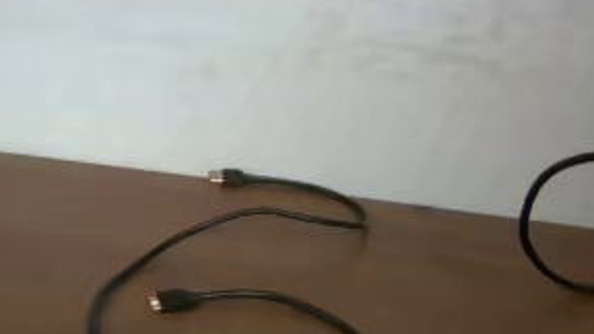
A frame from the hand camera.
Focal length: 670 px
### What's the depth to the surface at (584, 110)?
About 60.8 cm.

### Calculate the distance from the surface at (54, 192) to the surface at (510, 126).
About 39.2 cm.

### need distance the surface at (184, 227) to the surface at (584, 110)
About 34.2 cm.

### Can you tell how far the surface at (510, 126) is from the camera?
About 61.3 cm.

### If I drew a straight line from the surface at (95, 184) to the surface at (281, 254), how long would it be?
About 18.7 cm.

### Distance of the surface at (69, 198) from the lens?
About 54.8 cm.

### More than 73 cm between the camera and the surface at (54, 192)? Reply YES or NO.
NO.

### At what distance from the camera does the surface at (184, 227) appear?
About 53.1 cm.

